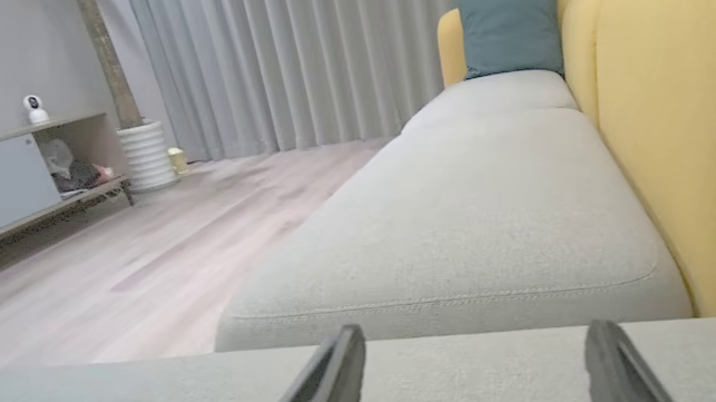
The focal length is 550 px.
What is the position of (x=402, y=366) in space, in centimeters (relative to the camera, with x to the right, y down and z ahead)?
(3.1, 12.0, 38.9)

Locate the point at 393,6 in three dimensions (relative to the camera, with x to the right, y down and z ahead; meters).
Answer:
(0.241, -1.196, 3.679)

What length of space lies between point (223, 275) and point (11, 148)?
1345mm

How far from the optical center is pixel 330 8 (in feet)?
12.450

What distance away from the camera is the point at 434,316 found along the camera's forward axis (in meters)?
0.576

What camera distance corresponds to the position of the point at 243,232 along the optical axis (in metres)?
2.333

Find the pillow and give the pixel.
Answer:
(511, 29)

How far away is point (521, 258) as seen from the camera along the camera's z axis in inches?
23.28

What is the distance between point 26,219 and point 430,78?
2343mm

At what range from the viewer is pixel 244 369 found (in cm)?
45.5

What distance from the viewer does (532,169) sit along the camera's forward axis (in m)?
0.871

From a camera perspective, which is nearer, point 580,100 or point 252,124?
point 580,100

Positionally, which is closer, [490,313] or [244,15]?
[490,313]

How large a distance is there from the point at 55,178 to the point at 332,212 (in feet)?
8.235

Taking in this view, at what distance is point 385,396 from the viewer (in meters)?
0.350

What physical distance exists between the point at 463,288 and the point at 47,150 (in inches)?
115.67

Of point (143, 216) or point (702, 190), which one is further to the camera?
point (143, 216)

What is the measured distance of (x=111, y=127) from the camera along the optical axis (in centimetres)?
334.9
